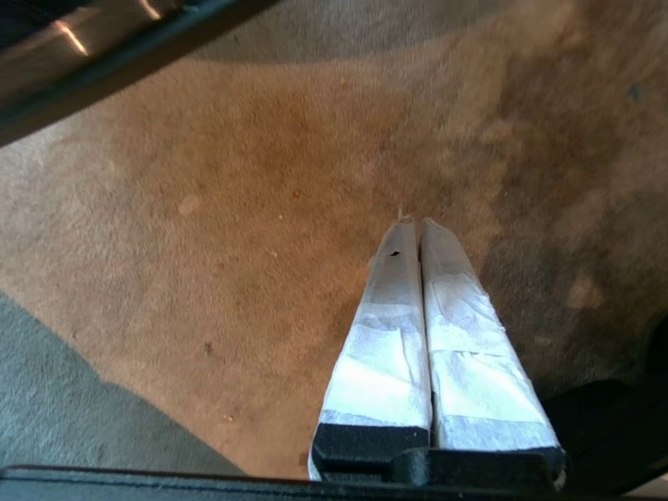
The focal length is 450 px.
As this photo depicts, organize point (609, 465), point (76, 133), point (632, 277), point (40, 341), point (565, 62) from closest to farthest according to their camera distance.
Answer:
point (609, 465)
point (565, 62)
point (632, 277)
point (76, 133)
point (40, 341)

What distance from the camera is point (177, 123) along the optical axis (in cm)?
49.0

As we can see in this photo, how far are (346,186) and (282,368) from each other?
224mm

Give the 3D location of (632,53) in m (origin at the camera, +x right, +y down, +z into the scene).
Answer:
(0.296, -0.196, 0.421)

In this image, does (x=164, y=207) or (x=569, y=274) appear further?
(x=164, y=207)

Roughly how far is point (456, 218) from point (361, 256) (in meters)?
0.11

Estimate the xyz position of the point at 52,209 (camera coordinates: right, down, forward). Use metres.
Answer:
(-0.311, -0.046, 0.527)

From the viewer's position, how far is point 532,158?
45.3cm

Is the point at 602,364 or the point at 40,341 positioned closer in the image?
the point at 602,364

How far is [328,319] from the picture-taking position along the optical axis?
51.4cm

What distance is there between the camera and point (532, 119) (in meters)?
0.45

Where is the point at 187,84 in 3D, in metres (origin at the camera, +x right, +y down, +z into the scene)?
(-0.150, -0.171, 0.481)

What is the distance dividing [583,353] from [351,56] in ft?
1.35

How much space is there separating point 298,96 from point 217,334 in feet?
0.92

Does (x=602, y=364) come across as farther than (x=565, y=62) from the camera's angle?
Yes

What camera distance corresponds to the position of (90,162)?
1.675ft

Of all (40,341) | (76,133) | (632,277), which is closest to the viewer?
(632,277)

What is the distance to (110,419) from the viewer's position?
57.2 centimetres

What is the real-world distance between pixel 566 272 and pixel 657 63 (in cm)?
22.7

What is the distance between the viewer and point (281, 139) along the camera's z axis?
0.48 m

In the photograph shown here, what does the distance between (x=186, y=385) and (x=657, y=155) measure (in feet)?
1.92

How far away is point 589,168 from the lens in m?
0.45

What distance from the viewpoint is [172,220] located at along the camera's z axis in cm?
51.1
